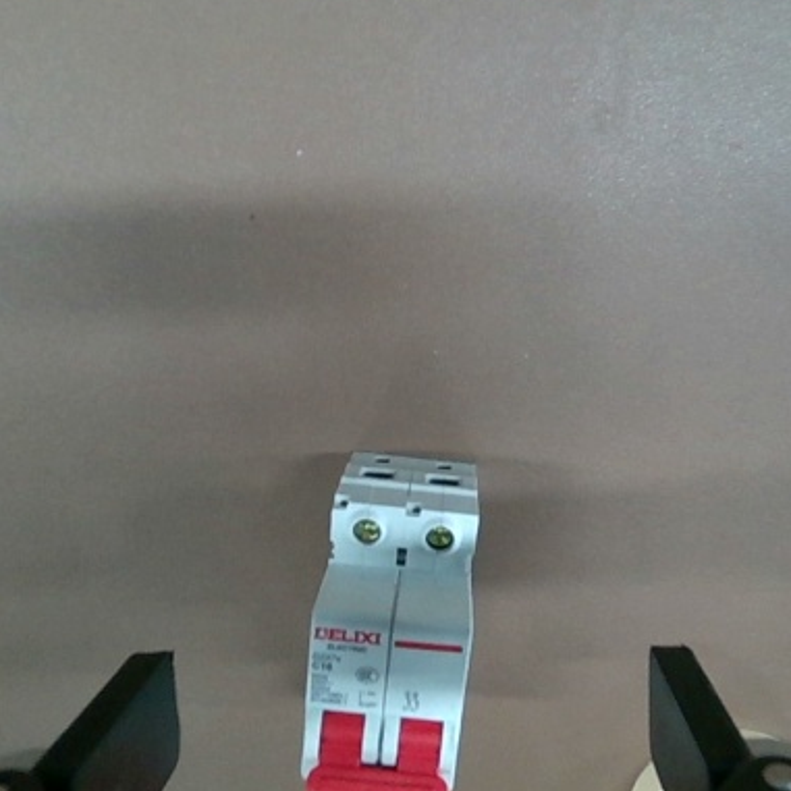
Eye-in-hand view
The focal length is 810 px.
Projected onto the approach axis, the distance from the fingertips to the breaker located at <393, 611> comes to 2.1 cm.
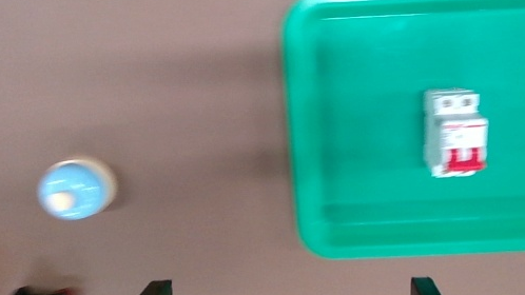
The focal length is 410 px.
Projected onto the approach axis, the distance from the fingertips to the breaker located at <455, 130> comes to 18.3 cm.
